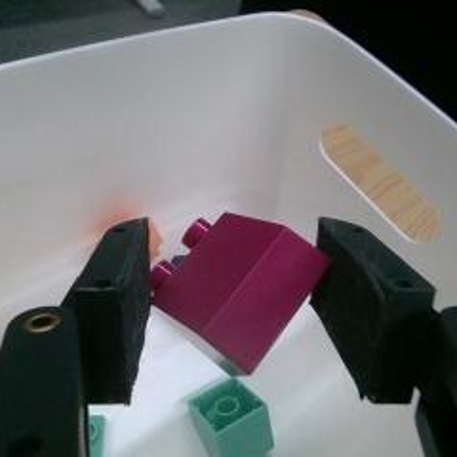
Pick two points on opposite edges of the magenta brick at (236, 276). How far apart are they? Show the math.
Physical size ~ 3.0 cm
Edges: (195, 332), (276, 224)
Size in the image = sqrt((276 - 195)**2 + (332 - 224)**2) = 135 px
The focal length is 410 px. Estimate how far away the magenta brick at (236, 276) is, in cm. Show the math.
Distance = focal length * physical size / size in the image = 410 * 3.0 / 135 = 9.1 cm
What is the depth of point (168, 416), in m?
0.229
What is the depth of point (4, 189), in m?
0.191
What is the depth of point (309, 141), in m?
0.248
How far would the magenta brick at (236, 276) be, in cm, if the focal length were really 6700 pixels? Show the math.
Distance = focal length * physical size / size in the image = 6700 * 3.0 / 135 = 148.9 cm
